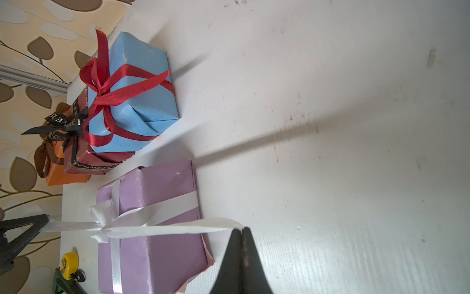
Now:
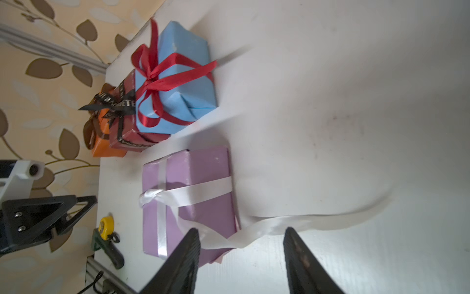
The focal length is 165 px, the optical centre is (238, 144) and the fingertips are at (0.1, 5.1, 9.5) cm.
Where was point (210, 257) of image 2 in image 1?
[172, 288]
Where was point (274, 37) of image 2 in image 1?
[230, 43]
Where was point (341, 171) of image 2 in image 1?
[302, 173]
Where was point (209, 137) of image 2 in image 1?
[173, 151]
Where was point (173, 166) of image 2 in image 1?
[125, 187]
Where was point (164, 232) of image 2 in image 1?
[119, 265]
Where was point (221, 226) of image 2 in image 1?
[184, 248]
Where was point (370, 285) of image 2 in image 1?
[340, 292]
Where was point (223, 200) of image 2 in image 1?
[187, 218]
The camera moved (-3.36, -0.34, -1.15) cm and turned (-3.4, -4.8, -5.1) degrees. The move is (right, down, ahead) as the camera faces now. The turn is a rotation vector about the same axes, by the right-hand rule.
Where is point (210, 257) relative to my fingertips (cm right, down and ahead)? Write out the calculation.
Same point in image 1: (172, 288)
Lens distortion: small
With the camera's turn undone = (172, 288) rotated by (3.4, 4.8, 5.1) degrees = (179, 262)
Shift in x = 179 − 210 = -31 px
Pixels from centre = 179 − 238 = -59 px
Depth = (focal length × move right − pixels from centre × move ahead) / shift = (165 × (-3.36) − (-59) × (-1.15)) / (-31) = (-554.4 − 67.85) / (-31) = -622.25 / (-31) = 20.1 cm
Right of the camera ≈ -3.5 cm
Down from the camera ≈ 13.0 cm
Offset = (right, down, depth) − fingertips = (-3.5, 13.0, 20.1) − (0.1, 5.1, 9.5) = (-3.6, 7.9, 10.6) cm
Would closing now pinch that exact spot? no
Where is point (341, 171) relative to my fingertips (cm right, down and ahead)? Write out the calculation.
Same point in image 1: (302, 173)
Lens distortion: small
With the camera's turn undone = (302, 173) rotated by (3.4, 4.8, 5.1) degrees = (315, 170)
Shift in x = 315 − 341 = -26 px
Pixels from centre = 315 − 238 = 77 px
Depth = (focal length × move right − pixels from centre × move ahead) / shift = (165 × (-3.36) − 77 × (-1.15)) / (-26) = (-554.4 − (-88.55)) / (-26) = -465.85 / (-26) = 17.9 cm
Right of the camera = (x − centre x) × depth / focal length = (341 − 238) × 17.9 / 165 = 11.2 cm
Down from the camera = (y − centre y) × depth / focal length = (171 − 144) × 17.9 / 165 = 2.9 cm
Offset = (right, down, depth) − fingertips = (11.2, 2.9, 17.9) − (0.1, 5.1, 9.5) = (11.1, -2.2, 8.4) cm
Would closing now pinch that exact spot? no
